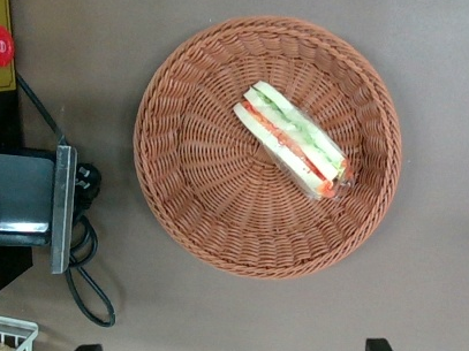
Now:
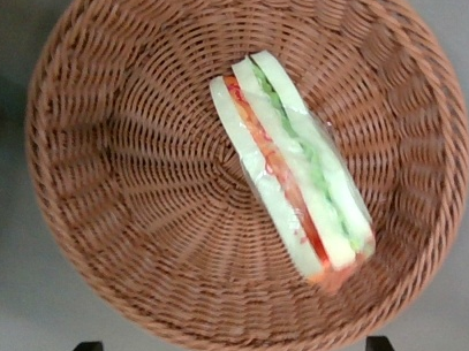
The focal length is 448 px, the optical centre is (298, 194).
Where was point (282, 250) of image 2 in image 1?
[304, 200]
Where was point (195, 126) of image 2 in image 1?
[230, 137]
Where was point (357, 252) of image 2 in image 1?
[339, 169]
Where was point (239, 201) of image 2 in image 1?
[269, 176]
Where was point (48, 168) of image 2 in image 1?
[153, 185]
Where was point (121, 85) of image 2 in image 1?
[180, 126]
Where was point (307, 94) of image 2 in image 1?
[291, 99]
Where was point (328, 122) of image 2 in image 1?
[308, 110]
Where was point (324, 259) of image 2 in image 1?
[323, 179]
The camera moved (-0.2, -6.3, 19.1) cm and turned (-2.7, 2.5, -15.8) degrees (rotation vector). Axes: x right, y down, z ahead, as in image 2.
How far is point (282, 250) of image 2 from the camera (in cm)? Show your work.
Match in image 1: (304, 200)
Lens distortion: small
Corrected for the turn = (304, 200) rotated by (2.7, -2.5, 15.8) degrees = (286, 178)
Parallax in y = 178 − 250 = -72 px
Pixels from centre = 178 − 194 = -16 px
Depth = (focal length × move down − pixels from centre × move ahead) ÷ parallax = (448 × (-6.3) − (-16) × 19.1) ÷ (-72) = (-2822.4 − (-305.6)) ÷ (-72) = -2516.8 ÷ (-72) = 35.0 cm
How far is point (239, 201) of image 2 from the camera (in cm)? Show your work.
Match in image 1: (269, 176)
Lens distortion: small
Corrected for the turn = (269, 176) rotated by (2.7, -2.5, 15.8) degrees = (258, 145)
Parallax in y = 145 − 201 = -56 px
Pixels from centre = 145 − 194 = -49 px
Depth = (focal length × move down − pixels from centre × move ahead) ÷ parallax = (448 × (-6.3) − (-49) × 19.1) ÷ (-56) = (-2822.4 − (-935.9)) ÷ (-56) = -1886.5 ÷ (-56) = 33.7 cm
